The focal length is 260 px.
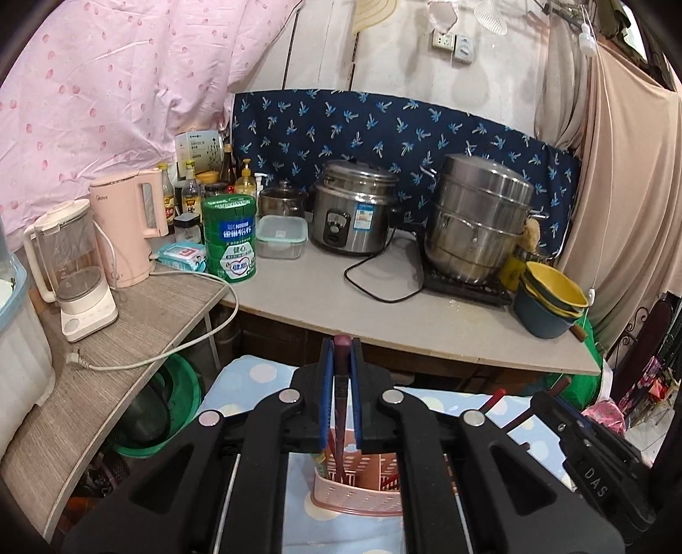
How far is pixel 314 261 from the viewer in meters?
0.741

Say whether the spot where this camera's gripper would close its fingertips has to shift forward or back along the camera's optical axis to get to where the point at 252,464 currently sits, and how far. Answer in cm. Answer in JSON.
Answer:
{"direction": "back", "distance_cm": 8.7}

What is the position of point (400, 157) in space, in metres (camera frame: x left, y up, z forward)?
(-0.219, 0.437, 0.873)

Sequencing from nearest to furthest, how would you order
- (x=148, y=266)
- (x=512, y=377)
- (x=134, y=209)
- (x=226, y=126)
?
(x=134, y=209) → (x=148, y=266) → (x=512, y=377) → (x=226, y=126)

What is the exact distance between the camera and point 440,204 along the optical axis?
25.55 inches

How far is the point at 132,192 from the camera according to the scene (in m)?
0.398

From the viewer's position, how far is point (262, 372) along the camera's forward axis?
0.443 metres

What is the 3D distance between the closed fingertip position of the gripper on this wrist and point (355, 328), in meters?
0.405

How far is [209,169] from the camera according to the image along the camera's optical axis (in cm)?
87.8

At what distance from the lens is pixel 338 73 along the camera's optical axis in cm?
83.5

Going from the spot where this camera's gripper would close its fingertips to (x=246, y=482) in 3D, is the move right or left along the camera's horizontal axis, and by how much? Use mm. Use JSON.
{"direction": "left", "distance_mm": 19}

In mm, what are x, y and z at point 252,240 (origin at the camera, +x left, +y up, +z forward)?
(206, 84, 581)

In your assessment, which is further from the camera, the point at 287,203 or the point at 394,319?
the point at 287,203

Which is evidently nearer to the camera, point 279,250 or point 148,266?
point 148,266

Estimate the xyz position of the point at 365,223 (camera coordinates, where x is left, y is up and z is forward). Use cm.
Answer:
(-6.9, 14.9, 73.0)

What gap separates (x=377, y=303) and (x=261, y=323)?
33.9 cm

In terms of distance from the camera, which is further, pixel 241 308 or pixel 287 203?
pixel 287 203

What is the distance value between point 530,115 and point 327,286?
1125mm

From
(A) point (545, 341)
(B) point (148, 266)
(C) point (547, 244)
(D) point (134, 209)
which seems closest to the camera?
(D) point (134, 209)

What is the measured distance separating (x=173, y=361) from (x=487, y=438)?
744 millimetres

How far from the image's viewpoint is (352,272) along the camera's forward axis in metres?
0.717

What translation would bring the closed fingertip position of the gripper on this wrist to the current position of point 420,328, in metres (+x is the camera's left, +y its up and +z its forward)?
(-0.175, -0.080, 0.424)

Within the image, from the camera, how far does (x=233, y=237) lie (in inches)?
20.96

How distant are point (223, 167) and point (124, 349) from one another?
0.745 metres

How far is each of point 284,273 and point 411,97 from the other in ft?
2.769

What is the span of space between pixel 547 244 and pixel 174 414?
136.7 centimetres

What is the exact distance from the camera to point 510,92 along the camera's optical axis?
0.725 metres
